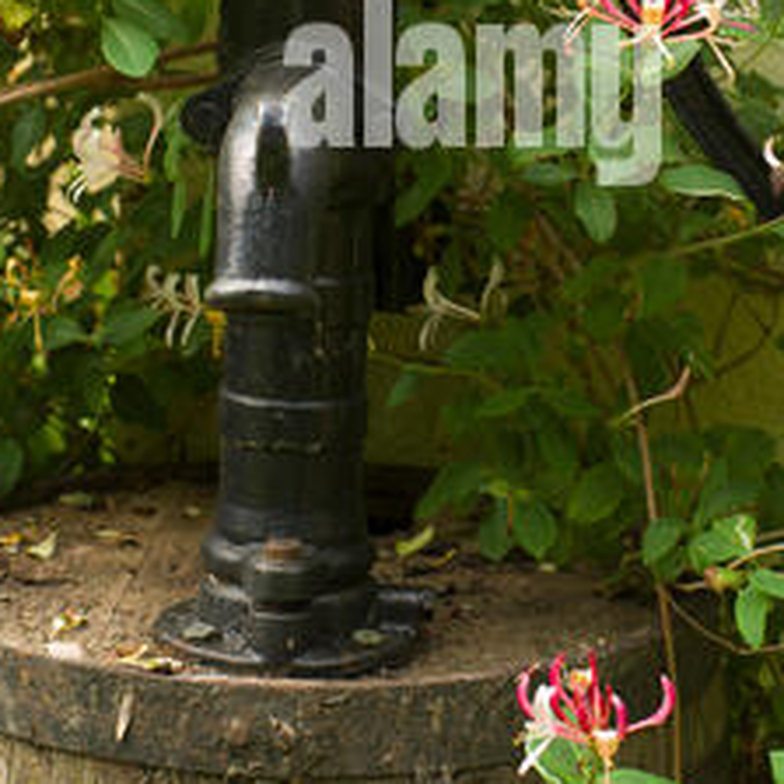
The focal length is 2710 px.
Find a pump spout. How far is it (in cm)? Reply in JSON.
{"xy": [271, 201], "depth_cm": 140.1}
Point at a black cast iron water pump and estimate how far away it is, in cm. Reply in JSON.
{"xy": [337, 201], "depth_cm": 145.4}
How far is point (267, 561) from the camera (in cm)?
143.4
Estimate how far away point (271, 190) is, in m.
1.40
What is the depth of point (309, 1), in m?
1.49
